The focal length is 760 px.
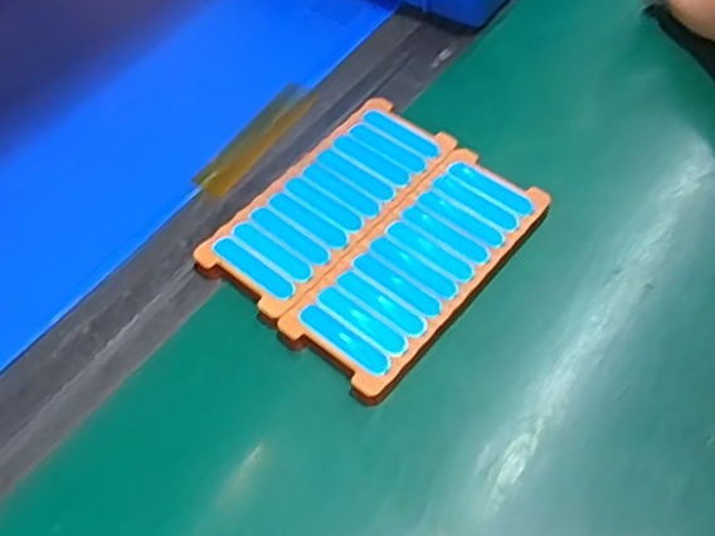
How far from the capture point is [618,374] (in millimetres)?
421

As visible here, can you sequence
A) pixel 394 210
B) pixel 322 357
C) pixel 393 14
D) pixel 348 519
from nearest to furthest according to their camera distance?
pixel 348 519, pixel 322 357, pixel 394 210, pixel 393 14

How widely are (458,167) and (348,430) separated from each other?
0.602 feet

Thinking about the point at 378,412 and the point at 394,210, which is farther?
the point at 394,210

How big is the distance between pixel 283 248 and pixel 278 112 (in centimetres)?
13.7

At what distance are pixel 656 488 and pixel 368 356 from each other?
6.36 inches

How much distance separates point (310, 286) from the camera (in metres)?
0.44

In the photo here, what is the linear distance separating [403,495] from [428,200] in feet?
0.59

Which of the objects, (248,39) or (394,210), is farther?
(248,39)

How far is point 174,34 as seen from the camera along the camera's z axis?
2.029ft

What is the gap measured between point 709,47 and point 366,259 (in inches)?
11.67

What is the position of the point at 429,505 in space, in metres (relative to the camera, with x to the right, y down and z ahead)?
(0.037, 0.121, 0.388)

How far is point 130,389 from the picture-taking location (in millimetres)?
429

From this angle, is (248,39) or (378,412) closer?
(378,412)

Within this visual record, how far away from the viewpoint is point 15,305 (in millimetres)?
477

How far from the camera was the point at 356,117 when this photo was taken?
20.36 inches

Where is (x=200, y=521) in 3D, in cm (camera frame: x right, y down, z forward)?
(-7.8, 12.6, 38.0)

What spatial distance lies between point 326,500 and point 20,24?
1.640ft

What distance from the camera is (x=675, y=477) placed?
1.266 feet

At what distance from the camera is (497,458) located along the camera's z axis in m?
0.40

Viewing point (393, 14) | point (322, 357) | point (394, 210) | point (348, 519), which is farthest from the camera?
point (393, 14)

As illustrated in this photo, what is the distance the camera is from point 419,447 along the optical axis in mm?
405

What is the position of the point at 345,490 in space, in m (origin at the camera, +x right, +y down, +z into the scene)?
(-0.006, 0.114, 0.391)
